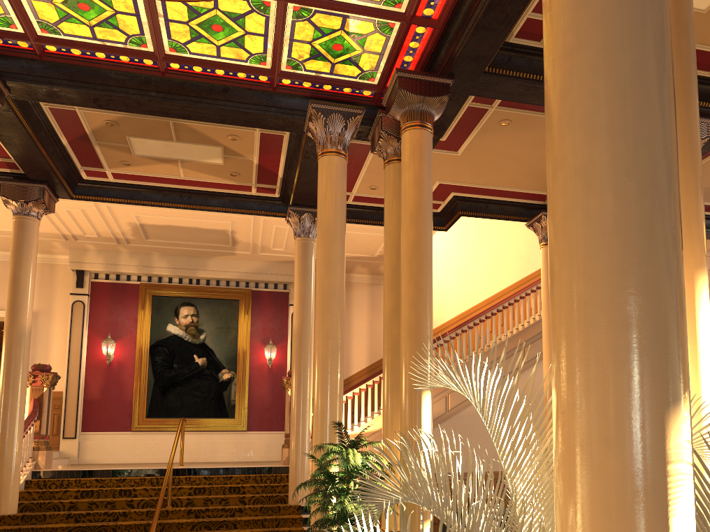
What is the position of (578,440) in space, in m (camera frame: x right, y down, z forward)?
(0.56, 0.43, 1.43)

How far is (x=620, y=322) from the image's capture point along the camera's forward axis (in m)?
1.45

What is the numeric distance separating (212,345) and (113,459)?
3340 mm

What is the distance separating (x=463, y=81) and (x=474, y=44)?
0.63 meters

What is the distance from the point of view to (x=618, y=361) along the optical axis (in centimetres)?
142

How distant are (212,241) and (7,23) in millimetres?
7025

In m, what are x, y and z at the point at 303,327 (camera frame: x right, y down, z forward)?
(-0.84, 1.02, 10.21)

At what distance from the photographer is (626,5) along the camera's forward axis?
1679 mm

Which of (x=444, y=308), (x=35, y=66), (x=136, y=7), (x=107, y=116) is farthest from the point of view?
(x=444, y=308)

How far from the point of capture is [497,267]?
666 inches

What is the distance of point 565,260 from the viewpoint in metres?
1.59

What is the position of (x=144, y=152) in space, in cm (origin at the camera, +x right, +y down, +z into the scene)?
(-310, -161, 965)

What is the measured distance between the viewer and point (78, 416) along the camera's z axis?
44.7 feet

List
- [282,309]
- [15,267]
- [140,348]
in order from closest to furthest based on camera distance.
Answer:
[15,267] < [140,348] < [282,309]

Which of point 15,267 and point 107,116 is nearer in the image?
point 107,116

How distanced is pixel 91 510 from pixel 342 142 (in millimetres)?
6534

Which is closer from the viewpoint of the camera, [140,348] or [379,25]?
[379,25]

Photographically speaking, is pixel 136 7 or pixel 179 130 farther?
pixel 179 130

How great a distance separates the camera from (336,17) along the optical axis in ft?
22.0

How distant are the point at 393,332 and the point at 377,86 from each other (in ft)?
9.75

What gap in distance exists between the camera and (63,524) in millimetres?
8591

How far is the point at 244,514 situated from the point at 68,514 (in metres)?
2.50

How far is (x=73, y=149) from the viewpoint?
962 cm
